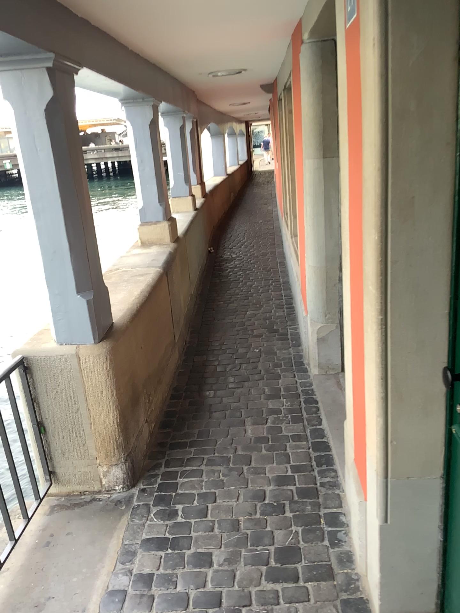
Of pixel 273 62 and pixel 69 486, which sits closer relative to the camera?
pixel 69 486

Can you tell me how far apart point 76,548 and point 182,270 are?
8.11 ft

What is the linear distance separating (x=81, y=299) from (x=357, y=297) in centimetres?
116

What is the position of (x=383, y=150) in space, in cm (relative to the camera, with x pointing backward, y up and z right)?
(-121, 35, 37)

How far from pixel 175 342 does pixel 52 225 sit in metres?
1.79

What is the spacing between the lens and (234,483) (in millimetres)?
2371

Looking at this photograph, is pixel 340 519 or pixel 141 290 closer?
pixel 340 519

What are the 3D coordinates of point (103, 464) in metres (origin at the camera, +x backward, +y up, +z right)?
(-2.41, -0.78, -0.60)

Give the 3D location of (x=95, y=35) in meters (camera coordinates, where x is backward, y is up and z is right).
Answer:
(-2.33, 1.21, -0.61)

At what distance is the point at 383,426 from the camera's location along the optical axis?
56.3 inches

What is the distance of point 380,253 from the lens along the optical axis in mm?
1278

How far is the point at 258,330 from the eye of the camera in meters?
4.18

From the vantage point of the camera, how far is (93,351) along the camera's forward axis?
2.22 meters

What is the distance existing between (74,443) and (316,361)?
1551 mm

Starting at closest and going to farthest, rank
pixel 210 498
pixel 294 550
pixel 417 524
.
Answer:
pixel 417 524, pixel 294 550, pixel 210 498

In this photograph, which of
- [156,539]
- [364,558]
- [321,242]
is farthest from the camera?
[321,242]

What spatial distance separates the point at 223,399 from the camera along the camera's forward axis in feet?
10.4

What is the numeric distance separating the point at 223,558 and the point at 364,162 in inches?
60.5

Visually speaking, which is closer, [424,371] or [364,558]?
[424,371]

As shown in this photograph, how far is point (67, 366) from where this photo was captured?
2229mm

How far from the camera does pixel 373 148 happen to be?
4.07ft

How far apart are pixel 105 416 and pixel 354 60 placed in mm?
1784

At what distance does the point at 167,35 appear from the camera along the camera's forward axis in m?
2.76
